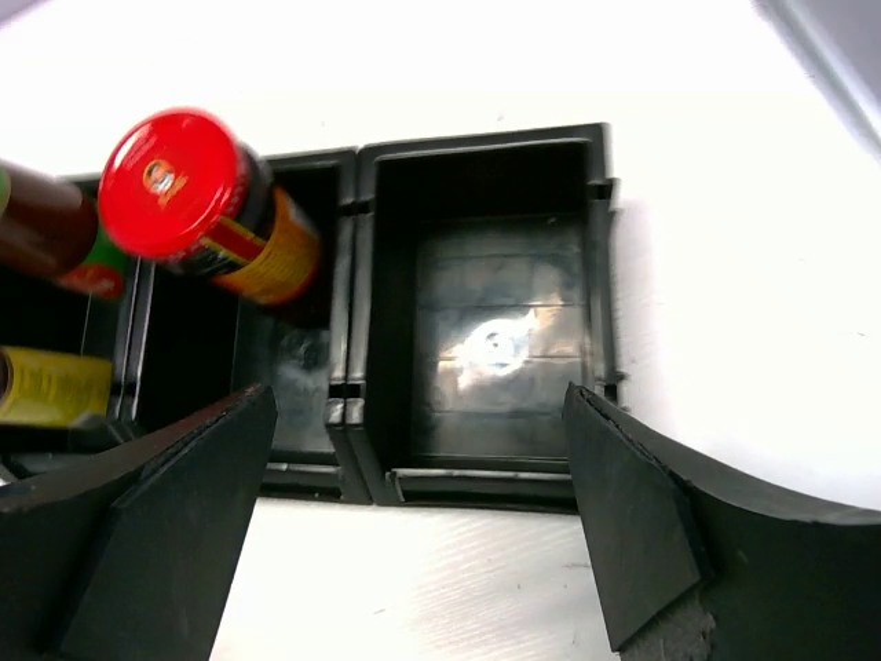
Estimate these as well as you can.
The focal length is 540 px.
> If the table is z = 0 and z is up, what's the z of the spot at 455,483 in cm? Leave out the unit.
4.4
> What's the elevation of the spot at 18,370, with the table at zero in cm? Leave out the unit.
9.5
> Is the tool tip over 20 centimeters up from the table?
no
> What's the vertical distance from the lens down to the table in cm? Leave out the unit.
31.0
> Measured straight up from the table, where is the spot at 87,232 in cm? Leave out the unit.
8.8
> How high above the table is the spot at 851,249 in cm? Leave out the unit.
0.0
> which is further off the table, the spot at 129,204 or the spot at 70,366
spot at 129,204
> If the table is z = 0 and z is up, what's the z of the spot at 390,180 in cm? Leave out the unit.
6.7
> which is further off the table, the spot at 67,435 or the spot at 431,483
spot at 431,483
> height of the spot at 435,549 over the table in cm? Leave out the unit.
0.0
